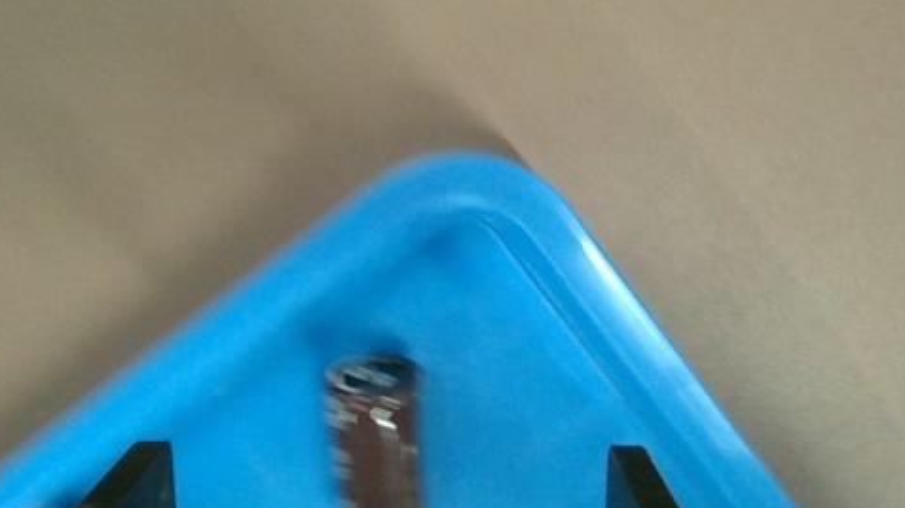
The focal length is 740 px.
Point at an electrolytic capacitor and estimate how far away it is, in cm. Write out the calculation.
Position in the image: (374, 461)
Opposite edges: (335, 468), (422, 462)
Apparent size = sqrt((422 - 335)**2 + (468 - 462)**2) = 87 px
Physical size ~ 2.5 cm
Depth = focal length * physical size / apparent size = 740 * 2.5 / 87 = 21.3 cm
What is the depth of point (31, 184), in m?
0.230
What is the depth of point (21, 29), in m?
0.220
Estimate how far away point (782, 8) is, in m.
0.212
